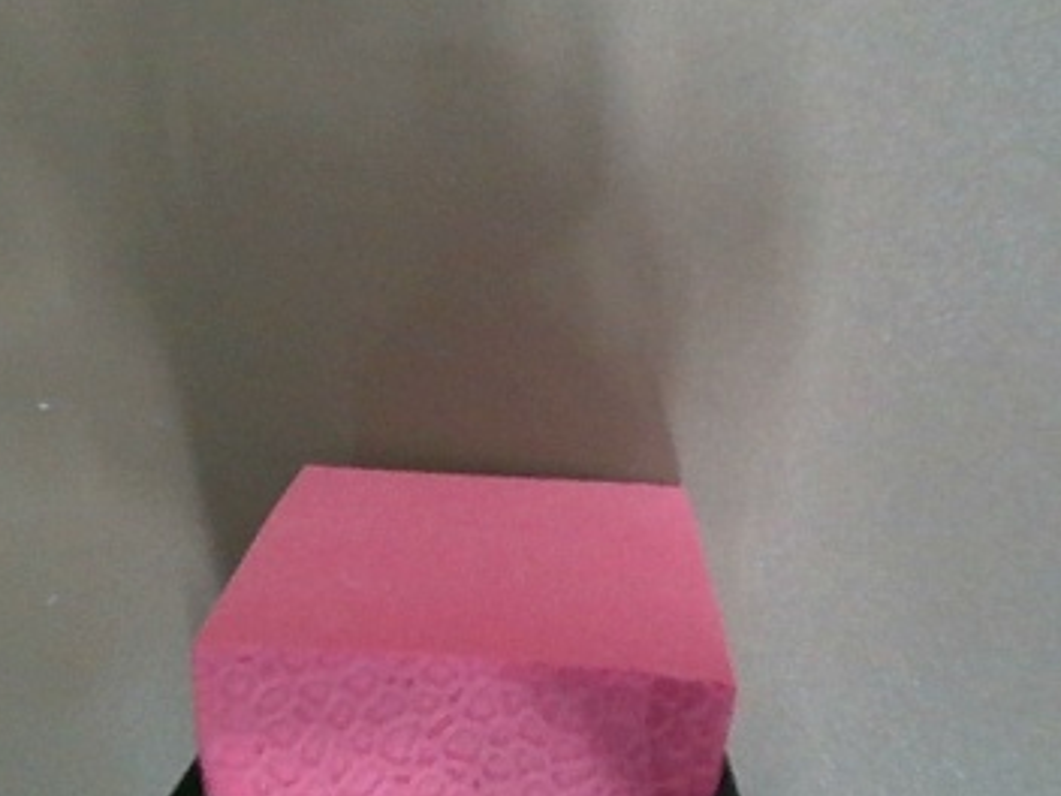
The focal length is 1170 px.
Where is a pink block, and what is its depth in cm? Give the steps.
Position in the image: (465, 688)
Edge pixels: (206, 782), (715, 782)
Size in the image = 715 − 206 = 509 px
Physical size ≈ 5.6 cm
Depth = focal length × physical size ÷ size in the image = 1170 × 5.6 ÷ 509 = 12.9 cm
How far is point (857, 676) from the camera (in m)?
0.184
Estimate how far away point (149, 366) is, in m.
0.182
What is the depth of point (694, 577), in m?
0.148
